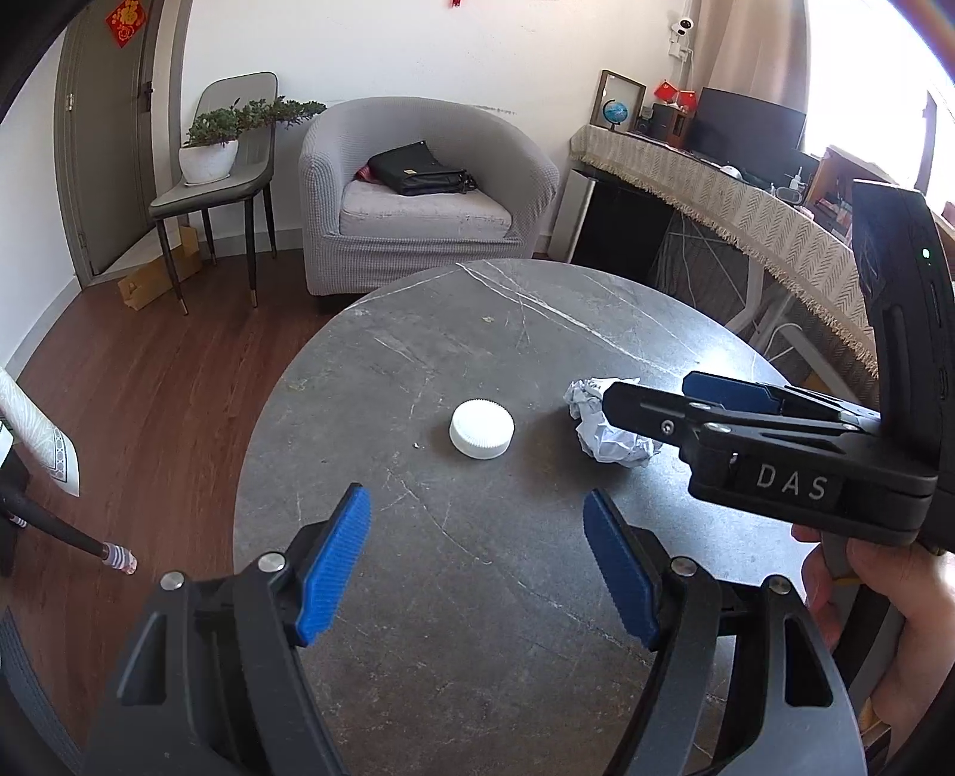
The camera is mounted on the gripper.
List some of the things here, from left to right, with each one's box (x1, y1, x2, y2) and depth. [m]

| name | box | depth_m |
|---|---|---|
| gray armchair | [299, 97, 559, 296] | 0.864 |
| black leather bag | [369, 141, 477, 196] | 1.001 |
| white bottle cap | [450, 399, 514, 460] | 0.176 |
| blue globe | [603, 100, 629, 125] | 1.142 |

